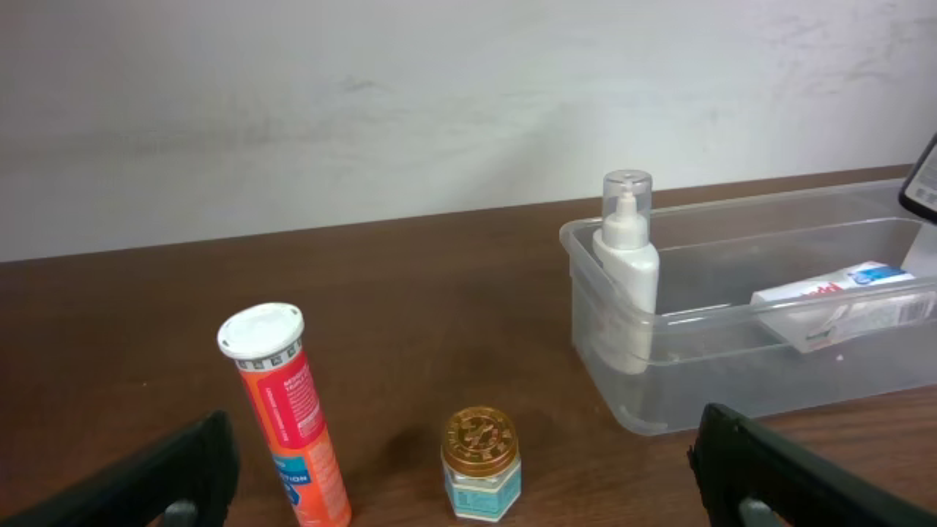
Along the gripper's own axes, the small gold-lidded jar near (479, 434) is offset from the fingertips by 0.6 cm to the right, 11.5 cm down and 11.2 cm forward.
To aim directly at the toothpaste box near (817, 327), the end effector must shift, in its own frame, down.
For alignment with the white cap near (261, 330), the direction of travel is left.
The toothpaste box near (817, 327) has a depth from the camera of 25.7 cm.
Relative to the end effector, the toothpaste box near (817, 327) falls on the right.
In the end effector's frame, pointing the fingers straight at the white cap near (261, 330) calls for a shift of 8.6 cm to the left and 3.9 cm down.
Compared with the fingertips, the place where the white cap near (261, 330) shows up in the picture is higher.
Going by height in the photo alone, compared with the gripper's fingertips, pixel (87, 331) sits higher.
